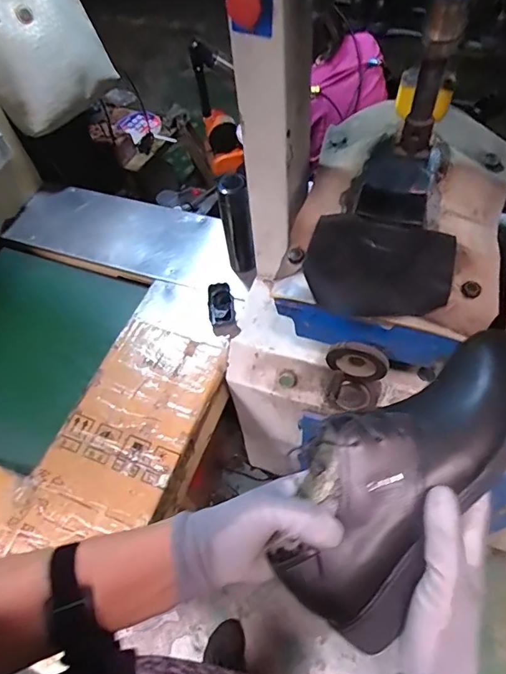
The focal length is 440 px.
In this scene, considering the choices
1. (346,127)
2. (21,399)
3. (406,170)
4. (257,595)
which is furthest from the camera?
(257,595)

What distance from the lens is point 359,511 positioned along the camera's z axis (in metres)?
0.337

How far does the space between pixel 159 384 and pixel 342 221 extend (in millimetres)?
481

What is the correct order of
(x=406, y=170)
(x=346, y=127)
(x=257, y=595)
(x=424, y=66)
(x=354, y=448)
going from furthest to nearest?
(x=257, y=595) → (x=346, y=127) → (x=406, y=170) → (x=424, y=66) → (x=354, y=448)

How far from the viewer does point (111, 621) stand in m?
0.346

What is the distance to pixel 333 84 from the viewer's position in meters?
1.253

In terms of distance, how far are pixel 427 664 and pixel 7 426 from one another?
3.508 feet

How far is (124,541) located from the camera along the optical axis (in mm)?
365

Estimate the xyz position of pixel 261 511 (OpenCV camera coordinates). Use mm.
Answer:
(6, 132, 336)

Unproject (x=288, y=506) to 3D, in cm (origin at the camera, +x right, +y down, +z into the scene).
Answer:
(2.6, 12.7, 33.3)

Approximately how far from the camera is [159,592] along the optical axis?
1.148 feet

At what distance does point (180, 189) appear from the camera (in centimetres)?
189.9

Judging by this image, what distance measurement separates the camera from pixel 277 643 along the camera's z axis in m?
1.284

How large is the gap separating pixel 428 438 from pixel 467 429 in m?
0.033

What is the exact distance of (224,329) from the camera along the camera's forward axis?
3.142 feet

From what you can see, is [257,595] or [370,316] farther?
[257,595]

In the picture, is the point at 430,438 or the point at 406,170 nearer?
the point at 430,438

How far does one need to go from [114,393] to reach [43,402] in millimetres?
361

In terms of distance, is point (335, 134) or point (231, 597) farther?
point (231, 597)

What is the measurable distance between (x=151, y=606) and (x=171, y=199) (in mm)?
1761

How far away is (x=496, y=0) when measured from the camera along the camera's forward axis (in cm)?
141.6

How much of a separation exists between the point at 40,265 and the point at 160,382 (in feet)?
1.964

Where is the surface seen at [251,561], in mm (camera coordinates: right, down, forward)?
(-1, 177, 351)
